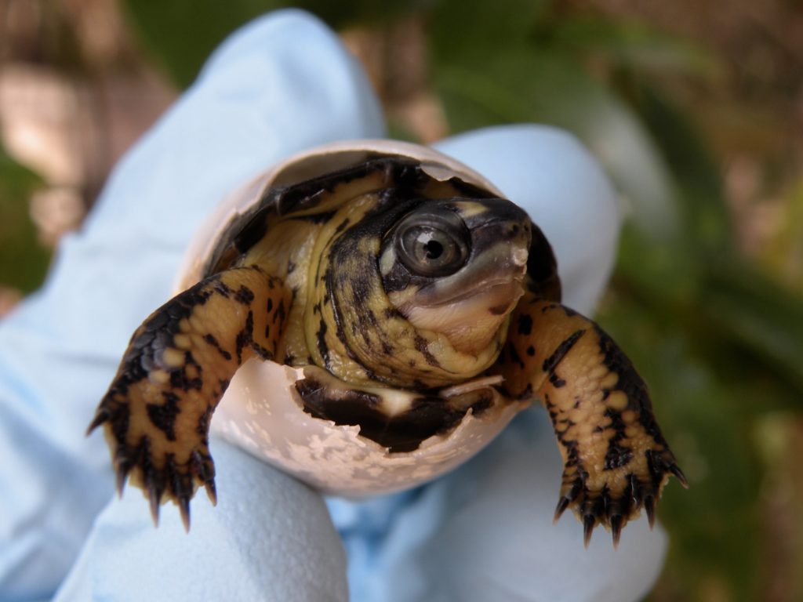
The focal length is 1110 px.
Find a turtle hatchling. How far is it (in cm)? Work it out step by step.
Position in the image: (375, 341)
Edge pixels: (146, 321), (632, 365)
Span in pixels = √((632 − 146)² + (365 − 321)²) = 488 px
True span ≈ 3.6 cm
Depth = focal length × true span / span in pixels = 1110 × 3.6 / 488 = 8.2 cm
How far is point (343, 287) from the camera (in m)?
0.081
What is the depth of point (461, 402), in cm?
8.2
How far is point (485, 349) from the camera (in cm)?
8.1
